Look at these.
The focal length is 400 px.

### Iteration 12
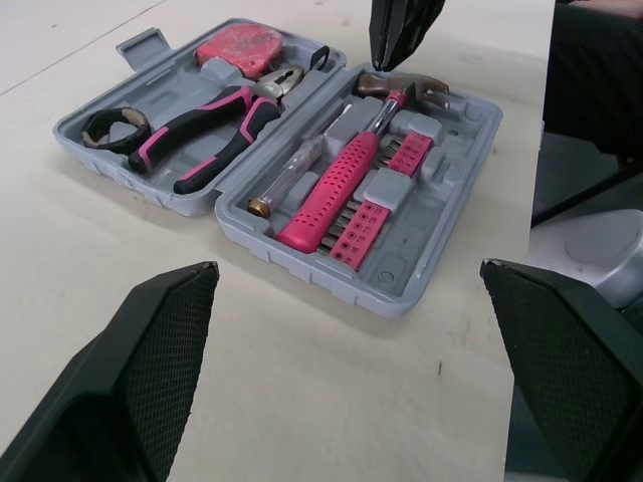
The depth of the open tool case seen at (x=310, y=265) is 18.8 centimeters.
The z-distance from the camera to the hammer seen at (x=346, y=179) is 22.5 centimeters.
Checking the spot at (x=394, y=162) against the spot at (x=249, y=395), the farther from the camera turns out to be the spot at (x=394, y=162).
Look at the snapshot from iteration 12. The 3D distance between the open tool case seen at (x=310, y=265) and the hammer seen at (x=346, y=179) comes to 6.3 centimeters.

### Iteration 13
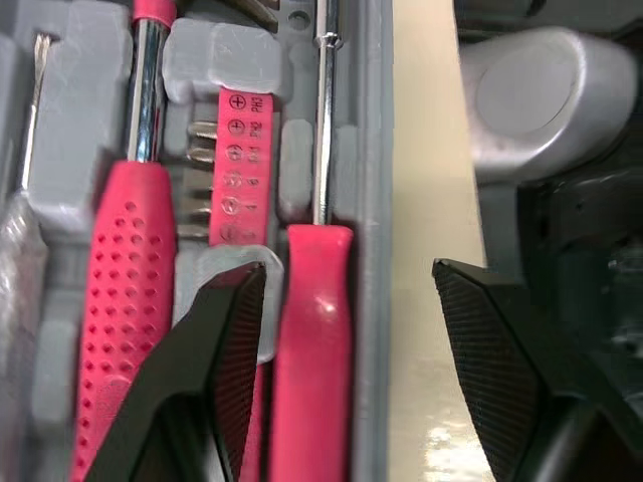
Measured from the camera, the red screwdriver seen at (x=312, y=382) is 10.7 centimeters away.
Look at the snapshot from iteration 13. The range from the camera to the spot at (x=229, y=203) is 11.2 centimeters.
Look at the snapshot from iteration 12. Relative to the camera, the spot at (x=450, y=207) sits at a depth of 21.9 centimeters.
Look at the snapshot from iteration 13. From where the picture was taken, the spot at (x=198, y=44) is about 11.9 centimeters away.
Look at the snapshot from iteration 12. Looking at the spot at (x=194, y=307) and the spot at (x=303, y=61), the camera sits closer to the spot at (x=194, y=307).
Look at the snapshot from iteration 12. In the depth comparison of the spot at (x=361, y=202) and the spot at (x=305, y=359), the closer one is the spot at (x=305, y=359).
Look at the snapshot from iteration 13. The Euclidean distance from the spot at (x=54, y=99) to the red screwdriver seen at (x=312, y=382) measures 10.7 centimeters.
